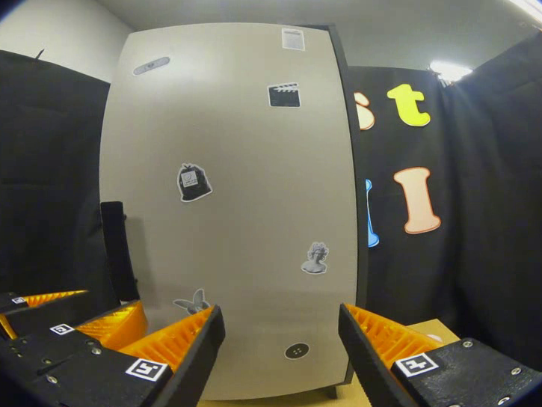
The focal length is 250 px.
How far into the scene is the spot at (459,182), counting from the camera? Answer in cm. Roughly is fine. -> 86 centimetres
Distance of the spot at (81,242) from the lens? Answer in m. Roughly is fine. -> 0.50 metres
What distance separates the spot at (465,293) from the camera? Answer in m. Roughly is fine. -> 0.69 metres
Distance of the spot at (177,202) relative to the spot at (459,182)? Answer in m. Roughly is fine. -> 1.16 metres
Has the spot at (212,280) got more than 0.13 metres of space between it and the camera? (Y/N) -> Y
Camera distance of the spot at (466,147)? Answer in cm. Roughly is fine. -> 84 centimetres
